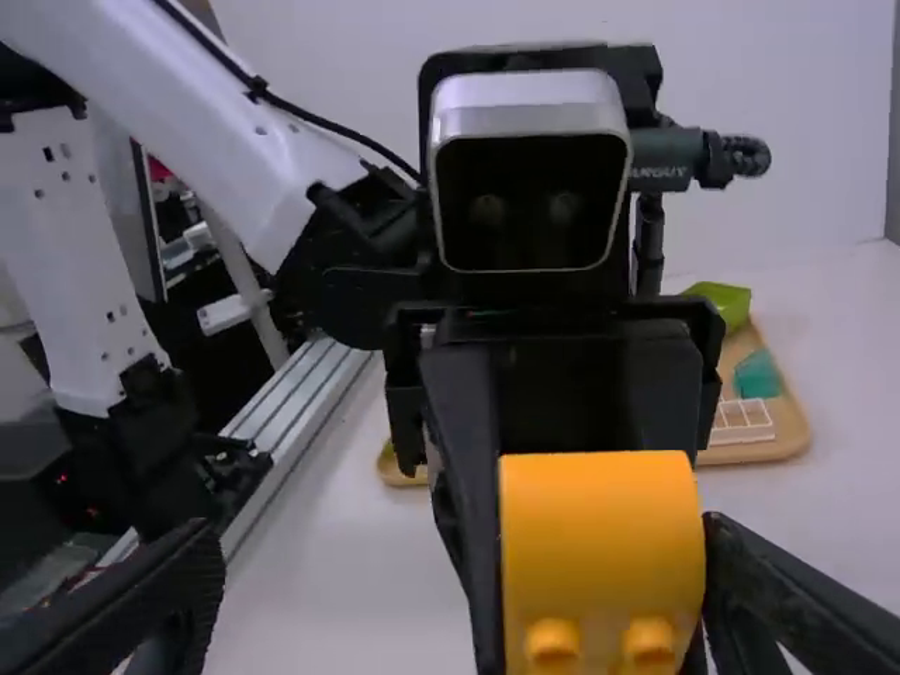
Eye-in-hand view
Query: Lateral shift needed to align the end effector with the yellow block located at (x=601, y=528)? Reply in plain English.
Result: The left/right displacement of the yellow block located at (x=601, y=528) relative to the tool tip is 2.1 centimeters to the right.
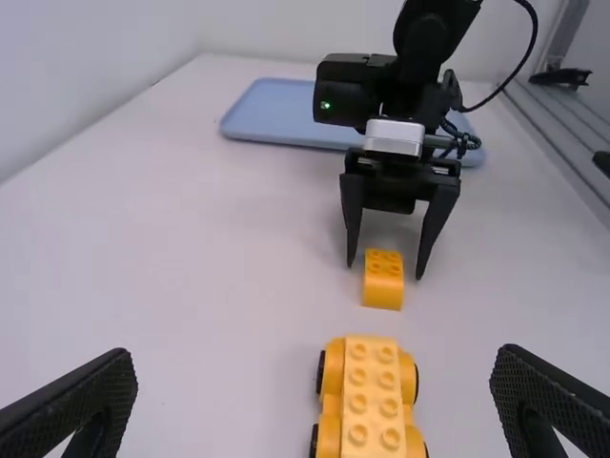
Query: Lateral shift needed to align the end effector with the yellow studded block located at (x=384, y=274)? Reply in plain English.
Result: The left/right displacement of the yellow studded block located at (x=384, y=274) relative to the tool tip is 5.7 centimeters to the right.
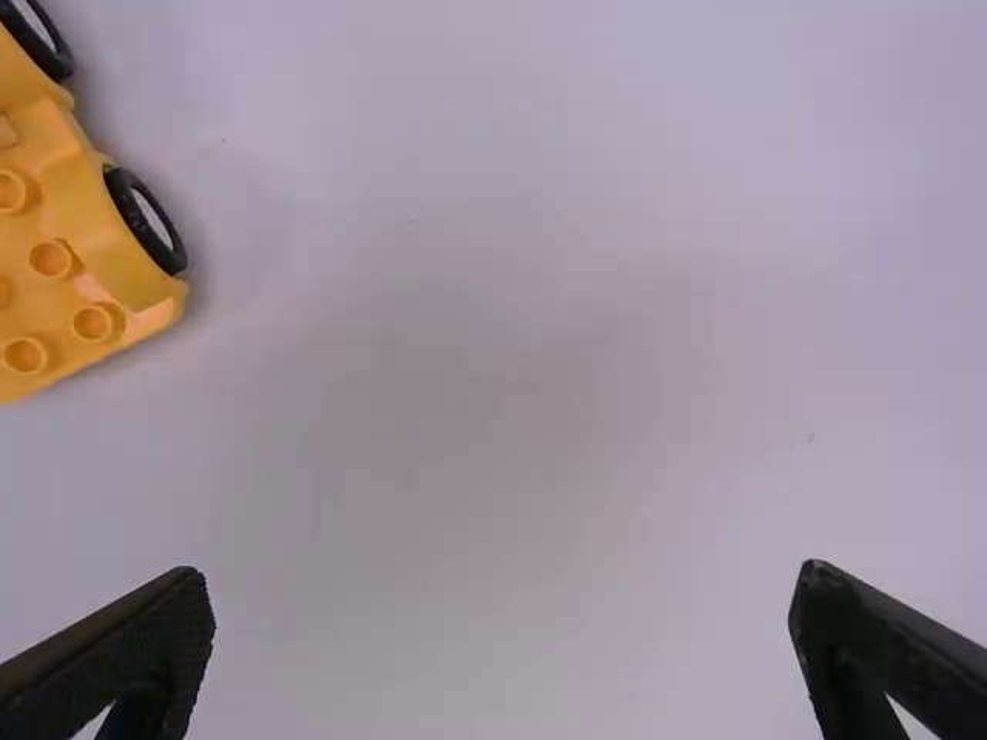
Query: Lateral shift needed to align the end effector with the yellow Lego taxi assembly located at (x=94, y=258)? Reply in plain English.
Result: The left/right displacement of the yellow Lego taxi assembly located at (x=94, y=258) relative to the tool tip is 8.5 centimeters to the left.
